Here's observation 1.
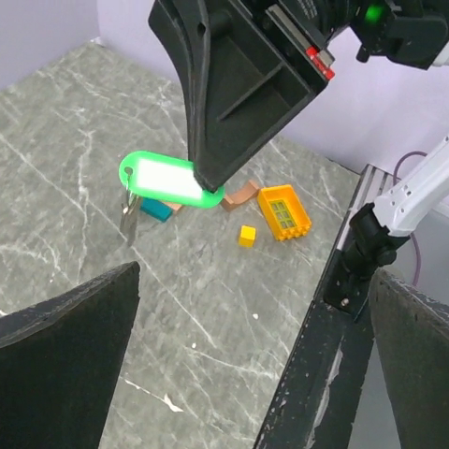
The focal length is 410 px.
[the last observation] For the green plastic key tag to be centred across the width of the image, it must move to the right.
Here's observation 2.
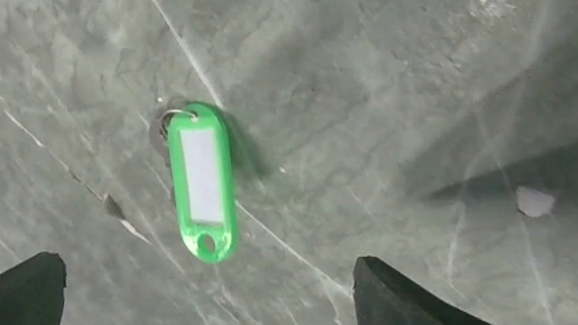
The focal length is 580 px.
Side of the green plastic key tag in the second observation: left.
